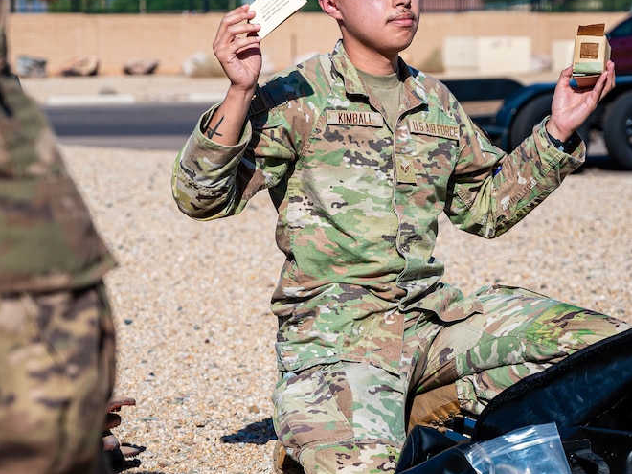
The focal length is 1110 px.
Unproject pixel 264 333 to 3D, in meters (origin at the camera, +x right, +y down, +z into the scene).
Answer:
(-0.25, 0.48, 5.57)

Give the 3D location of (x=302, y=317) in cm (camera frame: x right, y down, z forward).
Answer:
(-4, 25, 353)

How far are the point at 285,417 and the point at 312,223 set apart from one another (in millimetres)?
611

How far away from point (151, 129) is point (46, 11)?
19.5 meters

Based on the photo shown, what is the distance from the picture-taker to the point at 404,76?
3760mm

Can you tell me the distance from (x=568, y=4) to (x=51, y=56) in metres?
17.5

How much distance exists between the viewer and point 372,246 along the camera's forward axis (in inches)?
137

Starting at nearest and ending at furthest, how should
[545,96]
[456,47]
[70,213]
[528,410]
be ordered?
[70,213] → [528,410] → [545,96] → [456,47]

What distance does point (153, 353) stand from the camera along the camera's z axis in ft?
17.4

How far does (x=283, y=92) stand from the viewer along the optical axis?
3.53m

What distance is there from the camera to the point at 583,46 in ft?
11.3

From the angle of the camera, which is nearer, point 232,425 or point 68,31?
point 232,425

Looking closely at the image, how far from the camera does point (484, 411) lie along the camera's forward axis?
310cm

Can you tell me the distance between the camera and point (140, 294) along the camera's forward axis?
6.36 metres

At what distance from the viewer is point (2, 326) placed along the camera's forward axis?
1.59 meters

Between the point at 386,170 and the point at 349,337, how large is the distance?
544 millimetres

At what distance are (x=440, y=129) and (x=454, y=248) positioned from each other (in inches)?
147

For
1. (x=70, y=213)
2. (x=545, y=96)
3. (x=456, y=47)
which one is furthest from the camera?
(x=456, y=47)

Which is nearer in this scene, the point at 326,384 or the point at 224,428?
the point at 326,384

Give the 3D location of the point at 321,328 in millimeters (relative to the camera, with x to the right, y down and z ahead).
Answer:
(17, 286, 3473)

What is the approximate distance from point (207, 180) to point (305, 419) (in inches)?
30.1

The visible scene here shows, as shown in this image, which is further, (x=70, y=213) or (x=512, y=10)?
(x=512, y=10)

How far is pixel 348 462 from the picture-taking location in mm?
3171
